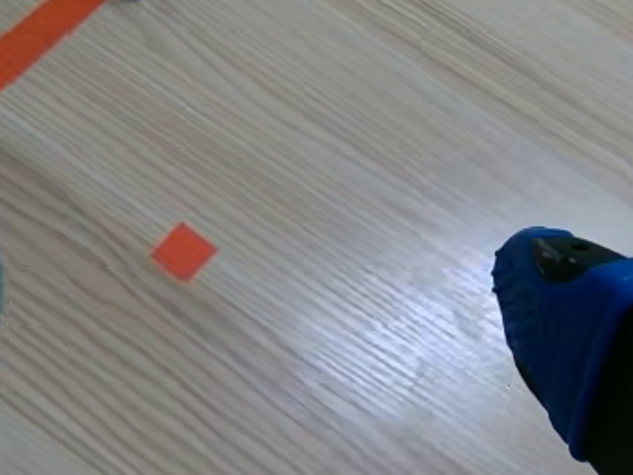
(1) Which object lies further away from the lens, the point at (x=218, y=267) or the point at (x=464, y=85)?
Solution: The point at (x=464, y=85).
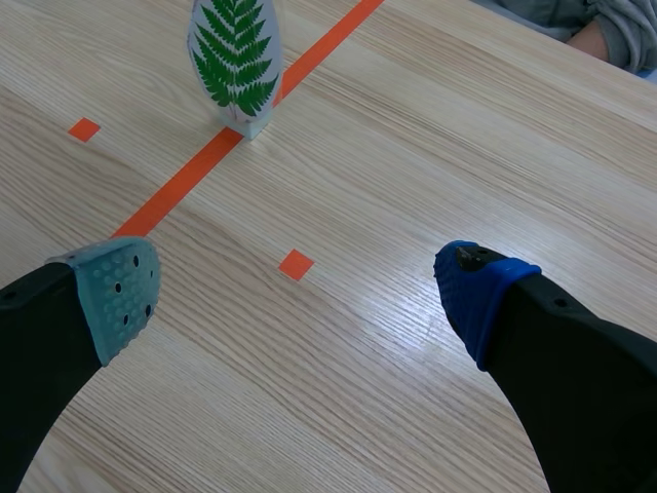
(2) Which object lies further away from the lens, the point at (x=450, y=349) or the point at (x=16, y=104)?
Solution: The point at (x=16, y=104).
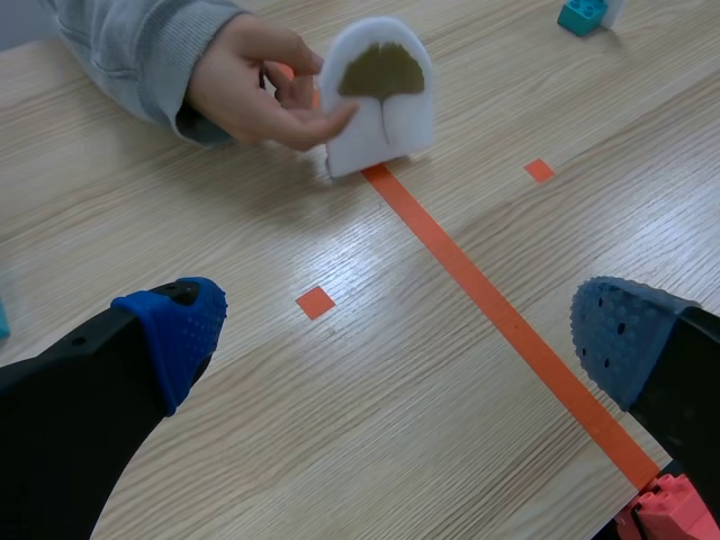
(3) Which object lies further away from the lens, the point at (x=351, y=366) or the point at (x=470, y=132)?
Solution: The point at (x=470, y=132).
